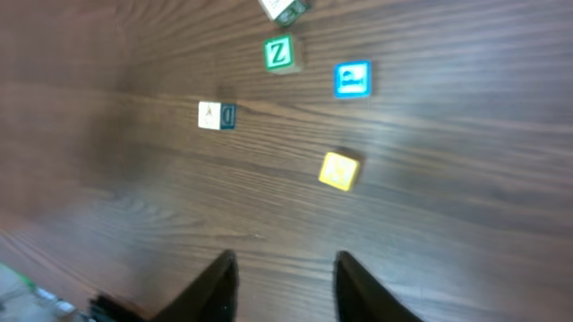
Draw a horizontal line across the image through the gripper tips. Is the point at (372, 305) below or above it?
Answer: The point at (372, 305) appears below the gripper tips in the image.
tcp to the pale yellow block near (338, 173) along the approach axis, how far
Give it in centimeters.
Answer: Around 16.8 cm to go.
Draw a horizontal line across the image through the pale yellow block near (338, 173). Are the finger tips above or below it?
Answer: In the image, the finger tips are below the pale yellow block near (338, 173).
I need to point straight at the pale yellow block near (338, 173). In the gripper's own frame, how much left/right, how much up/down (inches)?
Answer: The gripper should go 2.0 in right and 2.0 in down.
